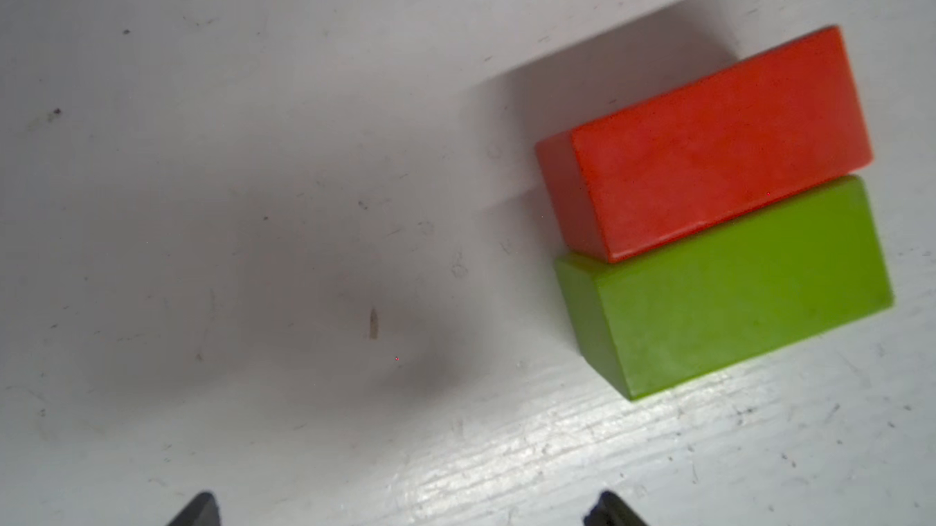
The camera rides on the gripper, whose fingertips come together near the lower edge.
- fingertip move to the green brick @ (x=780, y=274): right 8.2cm; up 3.8cm; forward 2.5cm
